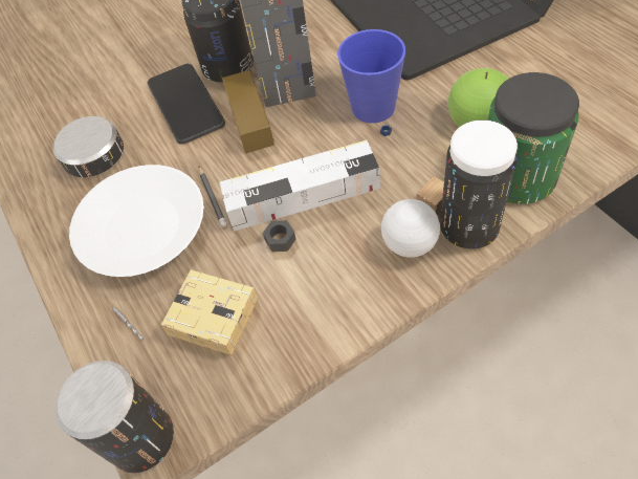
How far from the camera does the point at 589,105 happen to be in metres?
0.79

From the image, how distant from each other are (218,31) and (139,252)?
1.010 feet

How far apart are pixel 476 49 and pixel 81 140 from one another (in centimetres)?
55.2

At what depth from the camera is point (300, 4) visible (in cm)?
72.3

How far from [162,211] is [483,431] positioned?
2.879 feet

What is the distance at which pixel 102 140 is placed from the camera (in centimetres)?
79.2

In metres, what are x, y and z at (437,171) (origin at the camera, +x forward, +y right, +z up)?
(0.754, 0.145, 0.084)

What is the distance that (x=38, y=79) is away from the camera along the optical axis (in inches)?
36.57

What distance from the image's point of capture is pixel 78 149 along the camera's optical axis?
0.79 meters

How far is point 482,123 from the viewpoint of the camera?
1.966 ft

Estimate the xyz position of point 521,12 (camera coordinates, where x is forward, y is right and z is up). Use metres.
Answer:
(0.882, 0.291, 0.328)

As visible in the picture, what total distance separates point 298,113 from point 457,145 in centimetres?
30.4

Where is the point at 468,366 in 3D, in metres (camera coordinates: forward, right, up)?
(1.379, 0.333, -0.281)

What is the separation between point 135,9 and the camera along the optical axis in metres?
1.00

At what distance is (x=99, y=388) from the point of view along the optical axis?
510 millimetres

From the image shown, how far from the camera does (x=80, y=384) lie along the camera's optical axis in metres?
0.51
